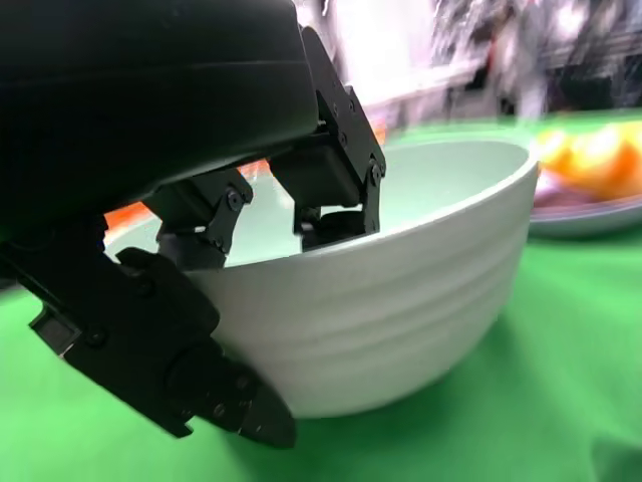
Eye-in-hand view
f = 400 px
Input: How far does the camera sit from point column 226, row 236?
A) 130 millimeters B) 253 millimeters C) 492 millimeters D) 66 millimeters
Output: A) 130 millimeters
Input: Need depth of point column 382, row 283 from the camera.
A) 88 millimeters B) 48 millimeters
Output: A) 88 millimeters
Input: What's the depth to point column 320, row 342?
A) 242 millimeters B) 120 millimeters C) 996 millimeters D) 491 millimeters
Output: B) 120 millimeters
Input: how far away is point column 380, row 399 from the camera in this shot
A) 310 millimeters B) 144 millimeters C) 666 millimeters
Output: B) 144 millimeters
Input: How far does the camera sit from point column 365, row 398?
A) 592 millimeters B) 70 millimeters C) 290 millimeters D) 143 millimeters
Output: D) 143 millimeters
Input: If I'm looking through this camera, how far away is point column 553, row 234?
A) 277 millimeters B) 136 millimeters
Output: A) 277 millimeters
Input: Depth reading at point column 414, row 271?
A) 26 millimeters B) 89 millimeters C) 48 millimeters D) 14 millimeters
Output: B) 89 millimeters
